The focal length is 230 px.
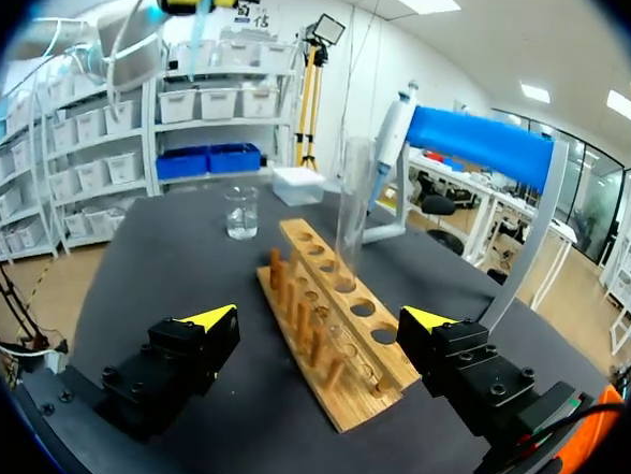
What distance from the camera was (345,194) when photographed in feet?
0.538

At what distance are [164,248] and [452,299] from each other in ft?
1.654

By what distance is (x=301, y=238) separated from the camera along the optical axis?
0.276m

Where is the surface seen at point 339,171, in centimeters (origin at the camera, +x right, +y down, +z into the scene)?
(30.0, -81.6, 273.4)

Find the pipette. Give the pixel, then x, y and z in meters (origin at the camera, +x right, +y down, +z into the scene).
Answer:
(389, 139), at (0.110, -0.146, 0.304)

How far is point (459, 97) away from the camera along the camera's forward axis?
10.064 ft

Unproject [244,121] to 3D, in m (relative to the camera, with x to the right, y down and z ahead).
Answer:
(-0.541, -0.856, 1.485)

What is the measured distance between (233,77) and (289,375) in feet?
7.072

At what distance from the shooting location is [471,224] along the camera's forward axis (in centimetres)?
267.0

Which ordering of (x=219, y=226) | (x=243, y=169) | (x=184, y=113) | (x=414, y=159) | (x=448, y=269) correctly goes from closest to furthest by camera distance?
(x=448, y=269) → (x=219, y=226) → (x=184, y=113) → (x=243, y=169) → (x=414, y=159)

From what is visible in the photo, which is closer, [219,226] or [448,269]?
[448,269]

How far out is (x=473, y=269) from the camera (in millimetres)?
373

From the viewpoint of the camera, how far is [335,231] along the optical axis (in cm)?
46.5

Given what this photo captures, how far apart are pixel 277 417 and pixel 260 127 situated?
2353 millimetres

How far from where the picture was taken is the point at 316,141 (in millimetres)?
2400

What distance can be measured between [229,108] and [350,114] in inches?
62.39

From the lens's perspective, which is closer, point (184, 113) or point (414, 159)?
point (184, 113)

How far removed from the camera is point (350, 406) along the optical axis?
157 mm
